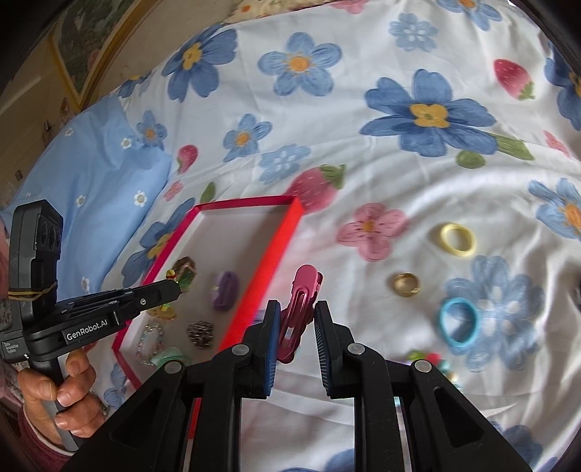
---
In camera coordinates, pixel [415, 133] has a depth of 314 mm.
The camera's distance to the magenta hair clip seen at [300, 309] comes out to 123 mm.
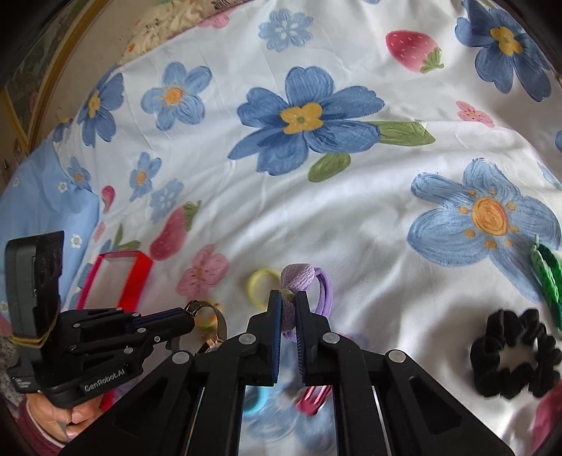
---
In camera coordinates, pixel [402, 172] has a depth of 196 mm.
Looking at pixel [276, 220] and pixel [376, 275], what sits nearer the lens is pixel [376, 275].
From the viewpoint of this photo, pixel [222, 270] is 219 mm away.
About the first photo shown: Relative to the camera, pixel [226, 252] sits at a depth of 292 mm.
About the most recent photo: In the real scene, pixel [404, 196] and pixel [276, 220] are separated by 130 mm, point to point.
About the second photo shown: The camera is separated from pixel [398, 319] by 119 mm.
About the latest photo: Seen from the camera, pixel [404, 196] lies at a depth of 179 mm.
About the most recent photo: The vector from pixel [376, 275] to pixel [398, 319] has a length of 37 mm.
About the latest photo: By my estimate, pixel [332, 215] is 198 mm from the camera.
